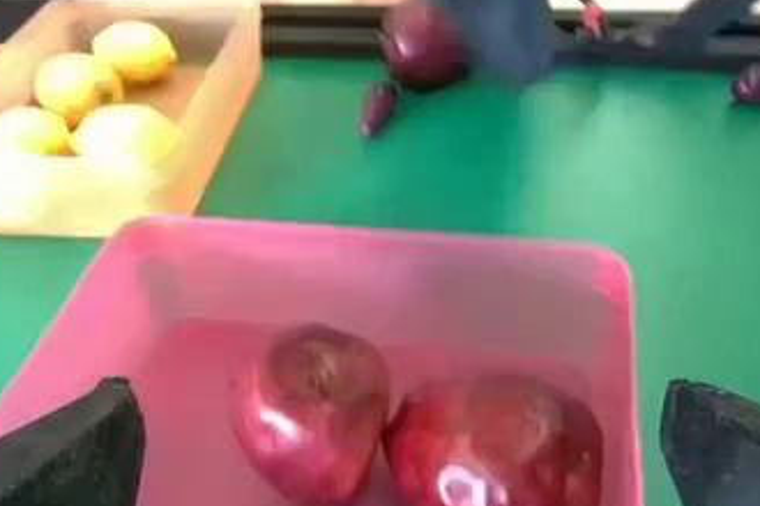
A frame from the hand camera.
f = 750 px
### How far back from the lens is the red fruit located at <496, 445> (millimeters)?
264 millimeters

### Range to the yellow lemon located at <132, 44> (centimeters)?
61.6 centimeters

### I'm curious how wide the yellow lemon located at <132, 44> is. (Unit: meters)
0.059 meters

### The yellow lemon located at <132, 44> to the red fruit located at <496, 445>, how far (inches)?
19.3 inches

